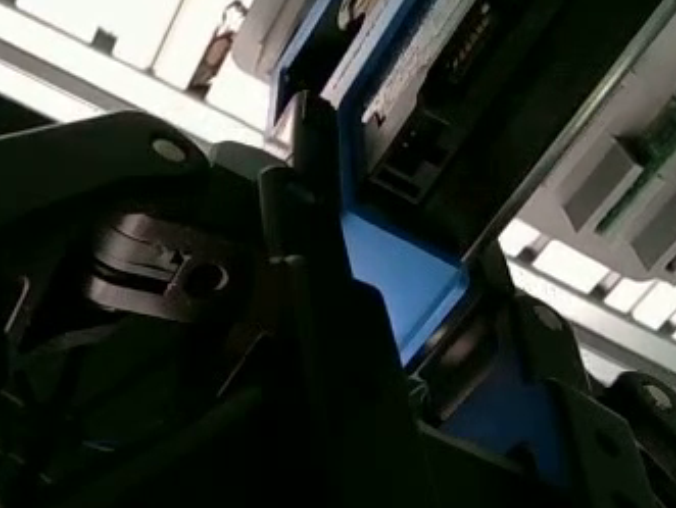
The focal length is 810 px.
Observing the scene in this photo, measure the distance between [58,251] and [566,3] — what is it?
81 millimetres

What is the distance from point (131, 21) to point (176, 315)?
226 mm

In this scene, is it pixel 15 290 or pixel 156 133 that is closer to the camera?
pixel 15 290

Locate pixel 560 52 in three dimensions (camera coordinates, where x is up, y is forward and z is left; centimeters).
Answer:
(3.1, 12.2, -3.4)

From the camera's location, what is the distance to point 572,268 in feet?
1.19

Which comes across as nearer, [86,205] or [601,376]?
[86,205]

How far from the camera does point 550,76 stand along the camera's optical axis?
4.87 inches

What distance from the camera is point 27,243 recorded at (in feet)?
0.28

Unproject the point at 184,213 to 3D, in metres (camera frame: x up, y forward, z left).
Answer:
(0.005, 0.106, 0.020)

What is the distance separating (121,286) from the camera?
10.5cm

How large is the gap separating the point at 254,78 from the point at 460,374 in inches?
8.37

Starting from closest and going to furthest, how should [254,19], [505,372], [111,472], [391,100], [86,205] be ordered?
[111,472] < [86,205] < [505,372] < [391,100] < [254,19]

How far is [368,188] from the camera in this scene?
5.32 inches

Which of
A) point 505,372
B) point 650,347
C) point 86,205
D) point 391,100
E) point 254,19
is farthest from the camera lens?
point 650,347

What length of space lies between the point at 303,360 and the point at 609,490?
0.120 feet

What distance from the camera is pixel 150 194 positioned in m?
0.10

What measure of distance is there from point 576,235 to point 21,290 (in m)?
0.29

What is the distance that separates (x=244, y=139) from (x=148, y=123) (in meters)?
0.22

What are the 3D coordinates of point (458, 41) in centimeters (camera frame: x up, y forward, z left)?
(3.4, 12.8, -1.9)

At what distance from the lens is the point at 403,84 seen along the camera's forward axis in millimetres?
138

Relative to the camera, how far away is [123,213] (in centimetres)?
10.0

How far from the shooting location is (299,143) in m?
0.14
